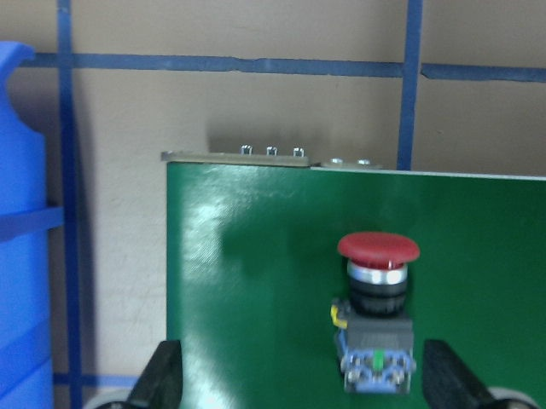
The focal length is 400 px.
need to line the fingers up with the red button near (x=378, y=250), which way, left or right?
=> Right
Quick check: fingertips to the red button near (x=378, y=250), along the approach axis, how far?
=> Approx. 0.048 metres
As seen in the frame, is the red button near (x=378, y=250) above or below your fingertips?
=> Above
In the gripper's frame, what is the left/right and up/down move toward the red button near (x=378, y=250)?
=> Right 0.040 metres, up 0.029 metres
